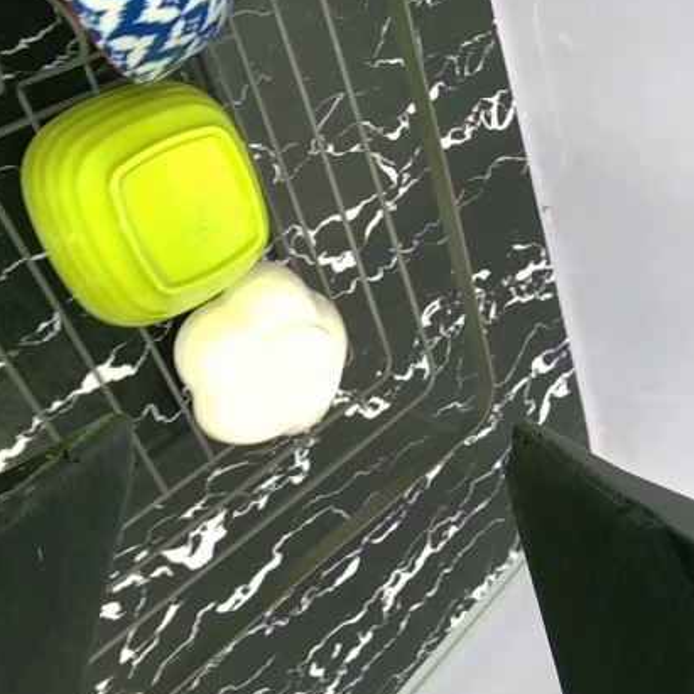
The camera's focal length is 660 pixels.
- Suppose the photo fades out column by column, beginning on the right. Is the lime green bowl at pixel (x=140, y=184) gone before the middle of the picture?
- No
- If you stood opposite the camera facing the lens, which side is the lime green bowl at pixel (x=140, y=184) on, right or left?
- Right
